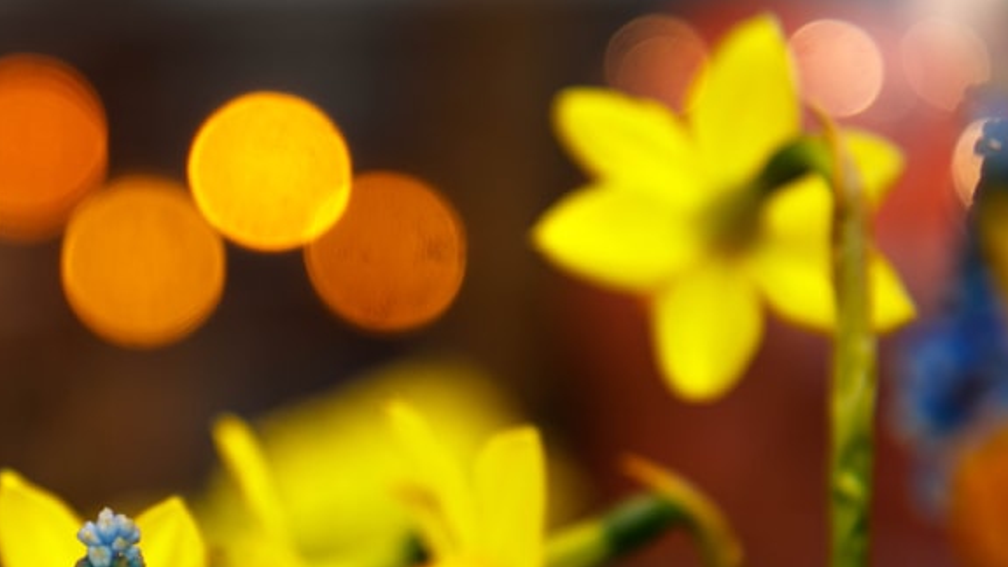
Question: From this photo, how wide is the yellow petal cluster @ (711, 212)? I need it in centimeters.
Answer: Approx. 5.1 cm.

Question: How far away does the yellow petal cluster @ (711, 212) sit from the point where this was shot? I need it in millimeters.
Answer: Approx. 423 mm.

